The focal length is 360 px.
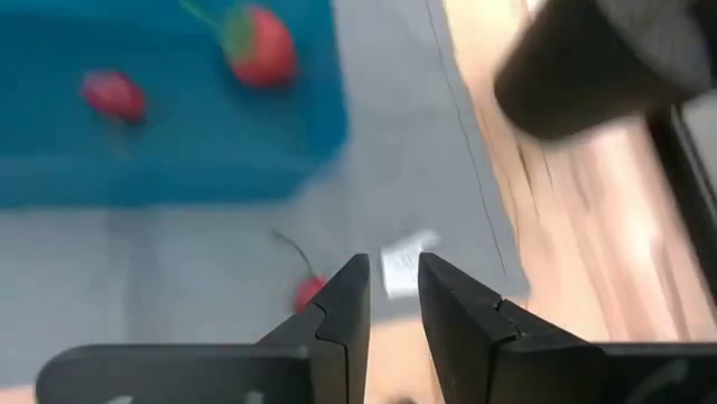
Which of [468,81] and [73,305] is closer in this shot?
[73,305]

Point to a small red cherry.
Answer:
(308, 293)

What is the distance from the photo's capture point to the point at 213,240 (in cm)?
18.1

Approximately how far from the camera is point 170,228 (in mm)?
177

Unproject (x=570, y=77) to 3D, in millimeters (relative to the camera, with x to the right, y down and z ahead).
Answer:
(126, -75, 215)

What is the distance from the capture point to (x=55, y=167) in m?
0.13

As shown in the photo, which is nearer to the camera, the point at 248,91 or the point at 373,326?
the point at 373,326

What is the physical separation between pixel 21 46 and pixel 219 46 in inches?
3.70

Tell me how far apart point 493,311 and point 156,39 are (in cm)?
22.6

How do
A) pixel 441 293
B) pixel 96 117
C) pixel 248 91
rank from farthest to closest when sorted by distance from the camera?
1. pixel 248 91
2. pixel 96 117
3. pixel 441 293

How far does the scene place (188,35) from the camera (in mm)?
210

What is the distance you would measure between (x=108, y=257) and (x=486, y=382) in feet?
0.56

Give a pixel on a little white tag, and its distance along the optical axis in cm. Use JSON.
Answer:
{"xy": [406, 267], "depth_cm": 20.7}

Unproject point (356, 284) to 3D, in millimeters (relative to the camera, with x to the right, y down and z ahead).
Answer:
(-1, 18, 83)

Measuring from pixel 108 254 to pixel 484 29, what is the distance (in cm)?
30.5

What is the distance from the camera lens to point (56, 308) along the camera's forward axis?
0.503ft

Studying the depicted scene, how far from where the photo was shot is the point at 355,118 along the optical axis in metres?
0.23

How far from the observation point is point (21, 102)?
0.17 metres

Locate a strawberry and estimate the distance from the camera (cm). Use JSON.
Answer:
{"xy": [260, 48], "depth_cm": 18.9}

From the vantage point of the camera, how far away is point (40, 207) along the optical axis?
161mm
